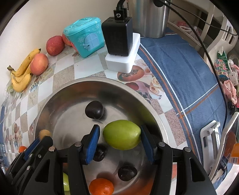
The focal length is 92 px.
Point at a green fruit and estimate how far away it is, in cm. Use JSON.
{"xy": [122, 134], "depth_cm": 9.1}
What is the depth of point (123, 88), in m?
0.121
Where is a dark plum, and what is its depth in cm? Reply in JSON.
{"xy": [94, 110], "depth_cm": 12.7}
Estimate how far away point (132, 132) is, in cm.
9.4
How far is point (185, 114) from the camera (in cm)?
12.9
